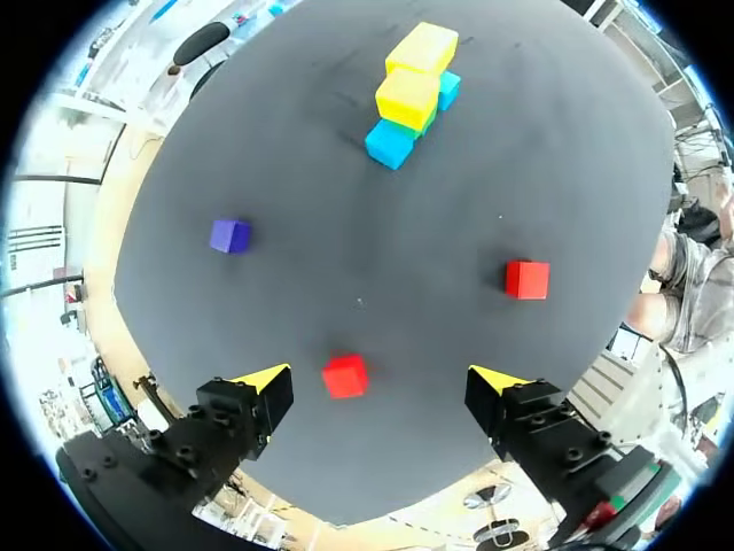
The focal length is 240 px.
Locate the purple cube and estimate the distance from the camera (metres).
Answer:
(229,237), 0.196 metres

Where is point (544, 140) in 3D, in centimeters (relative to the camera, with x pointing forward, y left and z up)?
(17.8, -17.5, 14.8)

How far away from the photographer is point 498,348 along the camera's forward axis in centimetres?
20.8

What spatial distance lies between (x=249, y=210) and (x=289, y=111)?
118 millimetres

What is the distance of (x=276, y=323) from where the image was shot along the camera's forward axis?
23.2 cm

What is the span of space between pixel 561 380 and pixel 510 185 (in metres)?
0.223

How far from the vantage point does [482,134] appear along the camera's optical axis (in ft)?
0.613

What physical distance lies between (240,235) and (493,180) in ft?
0.813

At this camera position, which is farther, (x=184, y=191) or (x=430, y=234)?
(x=184, y=191)

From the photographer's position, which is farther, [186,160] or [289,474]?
[289,474]

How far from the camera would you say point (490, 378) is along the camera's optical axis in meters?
0.088

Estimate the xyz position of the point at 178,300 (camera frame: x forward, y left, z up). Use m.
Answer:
(0.249, 0.276, -0.027)

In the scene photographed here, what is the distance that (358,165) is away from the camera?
0.671ft

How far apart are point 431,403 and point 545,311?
149mm

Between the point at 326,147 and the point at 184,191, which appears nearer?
the point at 326,147

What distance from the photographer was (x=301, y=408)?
0.243 m

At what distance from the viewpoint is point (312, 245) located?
218 millimetres

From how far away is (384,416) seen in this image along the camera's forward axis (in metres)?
0.231
